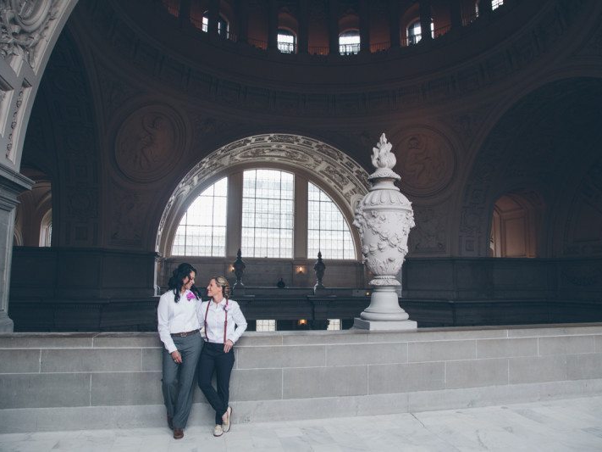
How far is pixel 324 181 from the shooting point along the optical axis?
2423 centimetres

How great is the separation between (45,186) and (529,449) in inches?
931

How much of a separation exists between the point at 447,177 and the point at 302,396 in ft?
44.8

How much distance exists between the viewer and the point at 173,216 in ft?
71.1

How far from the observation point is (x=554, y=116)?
15584mm

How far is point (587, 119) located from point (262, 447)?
15.6 m

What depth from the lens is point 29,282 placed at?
14069 mm

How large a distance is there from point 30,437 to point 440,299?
14.6 m

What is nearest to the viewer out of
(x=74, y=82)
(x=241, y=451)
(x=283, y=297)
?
(x=241, y=451)

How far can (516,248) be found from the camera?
19.9m

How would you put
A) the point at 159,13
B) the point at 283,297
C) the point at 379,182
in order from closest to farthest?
the point at 379,182, the point at 159,13, the point at 283,297

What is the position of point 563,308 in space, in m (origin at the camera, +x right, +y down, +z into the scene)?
(9.60, 3.00, 17.09)

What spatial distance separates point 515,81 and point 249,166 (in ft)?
43.2

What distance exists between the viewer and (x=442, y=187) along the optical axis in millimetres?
17698

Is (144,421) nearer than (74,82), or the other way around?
(144,421)

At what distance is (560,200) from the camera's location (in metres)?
17.8

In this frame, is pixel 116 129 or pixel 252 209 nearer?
pixel 116 129

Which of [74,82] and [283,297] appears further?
[283,297]

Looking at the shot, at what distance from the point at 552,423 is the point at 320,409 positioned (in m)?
2.73

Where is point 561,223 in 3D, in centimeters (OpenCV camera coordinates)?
(995, -10, 1781)

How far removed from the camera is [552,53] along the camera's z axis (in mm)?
13682

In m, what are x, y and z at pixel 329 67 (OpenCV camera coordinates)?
(1.14, -6.25, 18.61)

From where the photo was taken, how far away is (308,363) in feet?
18.8
